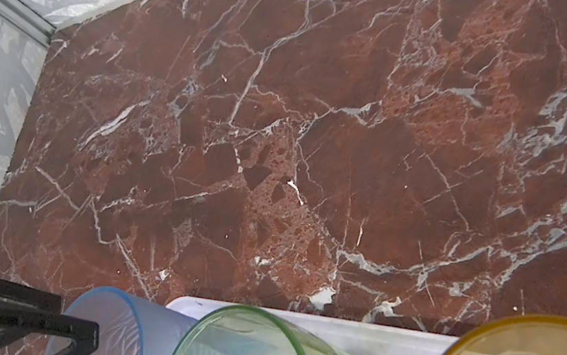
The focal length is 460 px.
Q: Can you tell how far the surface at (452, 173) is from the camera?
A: 33.4 centimetres.
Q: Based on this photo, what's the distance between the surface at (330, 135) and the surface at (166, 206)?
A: 18.9 centimetres.
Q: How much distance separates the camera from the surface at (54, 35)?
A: 76.2 centimetres.
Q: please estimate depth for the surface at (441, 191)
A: 33.3 centimetres.
